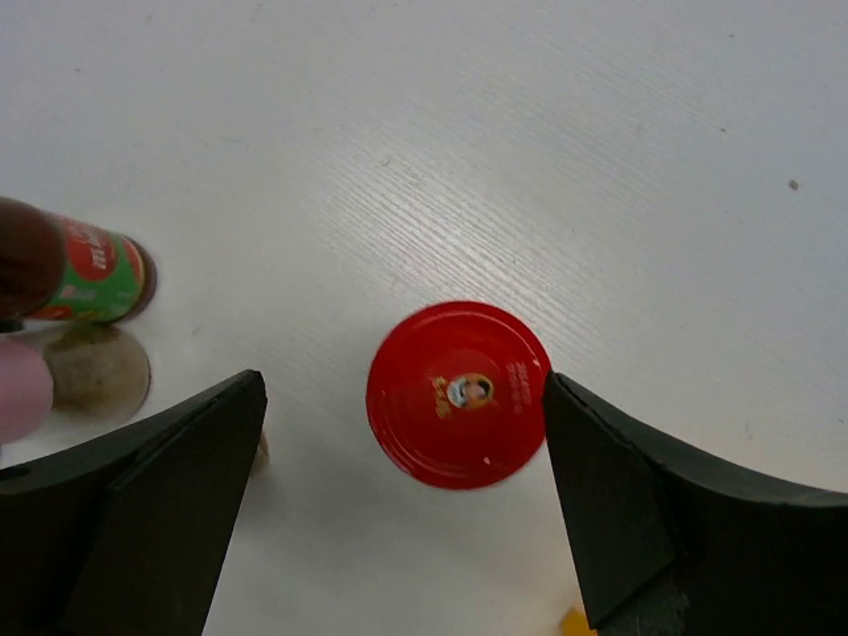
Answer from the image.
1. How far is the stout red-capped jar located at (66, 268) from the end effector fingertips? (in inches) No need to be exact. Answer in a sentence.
From the fingertips, the distance to the stout red-capped jar located at (66, 268) comes to 7 in.
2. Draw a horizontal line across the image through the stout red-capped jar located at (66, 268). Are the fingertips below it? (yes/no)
Yes.
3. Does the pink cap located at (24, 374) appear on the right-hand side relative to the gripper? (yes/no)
no
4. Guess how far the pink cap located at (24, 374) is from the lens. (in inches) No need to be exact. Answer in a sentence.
Along the camera's viewing axis, the pink cap located at (24, 374) is 8 in out.
